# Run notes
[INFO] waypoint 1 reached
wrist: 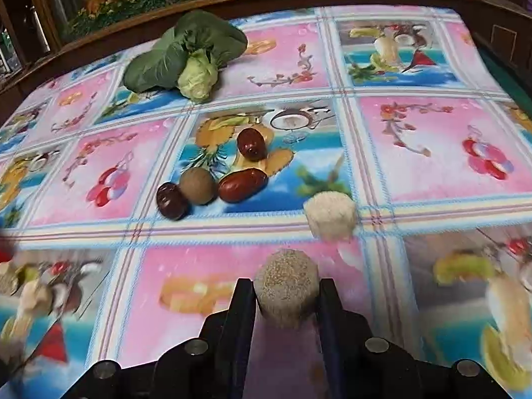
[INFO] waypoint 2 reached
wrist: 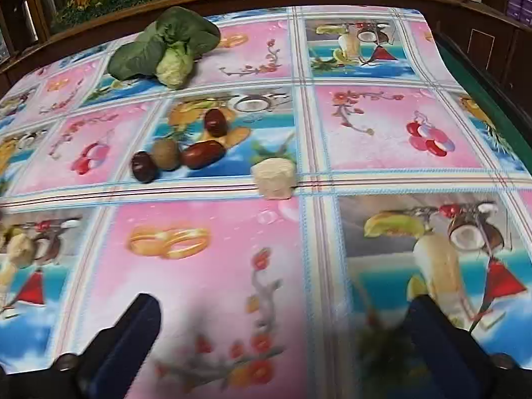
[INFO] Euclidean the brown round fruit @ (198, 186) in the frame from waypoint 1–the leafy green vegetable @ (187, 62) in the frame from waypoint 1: 16 centimeters
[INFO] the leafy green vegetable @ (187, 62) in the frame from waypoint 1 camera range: 26 centimeters
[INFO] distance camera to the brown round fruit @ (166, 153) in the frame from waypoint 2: 20 centimeters
